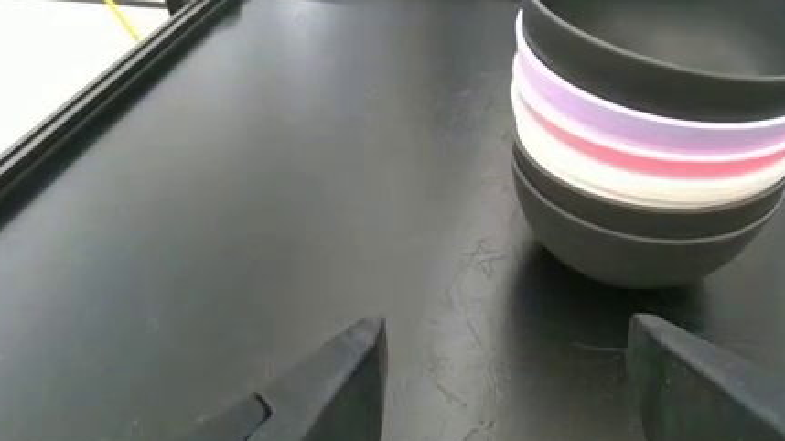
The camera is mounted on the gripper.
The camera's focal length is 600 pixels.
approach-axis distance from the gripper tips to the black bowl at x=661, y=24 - 266 mm
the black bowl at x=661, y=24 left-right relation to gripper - right
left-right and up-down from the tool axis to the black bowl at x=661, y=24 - 106 mm to the right / 58 mm up
